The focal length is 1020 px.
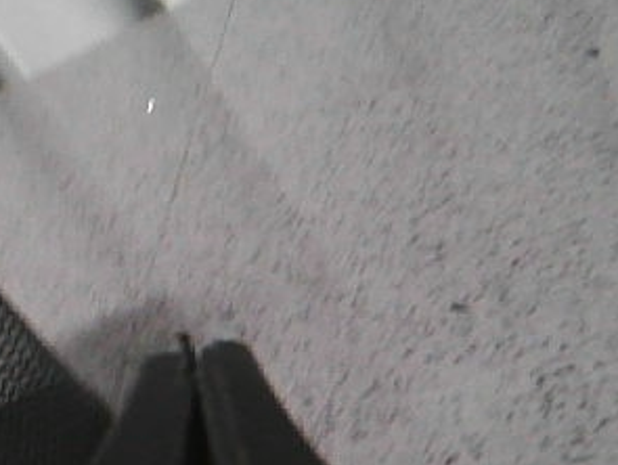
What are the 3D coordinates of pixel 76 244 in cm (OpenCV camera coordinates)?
(-10.4, 0.6, 45.3)

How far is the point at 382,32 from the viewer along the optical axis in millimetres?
465

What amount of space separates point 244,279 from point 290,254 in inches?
0.74

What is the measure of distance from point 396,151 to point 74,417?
149mm

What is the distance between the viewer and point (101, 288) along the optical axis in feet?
1.34

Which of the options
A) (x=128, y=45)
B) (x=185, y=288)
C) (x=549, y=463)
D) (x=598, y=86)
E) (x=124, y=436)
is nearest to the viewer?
(x=124, y=436)

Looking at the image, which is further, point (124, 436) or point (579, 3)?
point (579, 3)

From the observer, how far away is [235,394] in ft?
0.33

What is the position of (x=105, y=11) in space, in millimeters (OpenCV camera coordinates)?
(-137, -149, 674)

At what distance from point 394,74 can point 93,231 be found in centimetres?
15.0

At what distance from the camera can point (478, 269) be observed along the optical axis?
12.06 inches

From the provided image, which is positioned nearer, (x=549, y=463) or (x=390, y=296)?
(x=549, y=463)

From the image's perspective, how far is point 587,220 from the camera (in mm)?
300

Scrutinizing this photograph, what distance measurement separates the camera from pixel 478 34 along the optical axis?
1.368ft

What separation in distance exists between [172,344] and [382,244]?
80 mm

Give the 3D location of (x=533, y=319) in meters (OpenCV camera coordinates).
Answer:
(0.058, 0.022, 0.281)

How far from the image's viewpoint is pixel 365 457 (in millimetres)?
272

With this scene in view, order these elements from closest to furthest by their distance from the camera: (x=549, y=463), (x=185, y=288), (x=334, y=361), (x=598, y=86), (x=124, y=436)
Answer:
1. (x=124, y=436)
2. (x=549, y=463)
3. (x=334, y=361)
4. (x=598, y=86)
5. (x=185, y=288)

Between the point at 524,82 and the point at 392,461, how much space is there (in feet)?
0.53

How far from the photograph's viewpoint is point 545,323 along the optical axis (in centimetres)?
27.8

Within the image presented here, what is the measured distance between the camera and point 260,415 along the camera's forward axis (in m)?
0.10

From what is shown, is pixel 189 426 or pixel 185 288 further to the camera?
pixel 185 288

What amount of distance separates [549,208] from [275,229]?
0.11 m
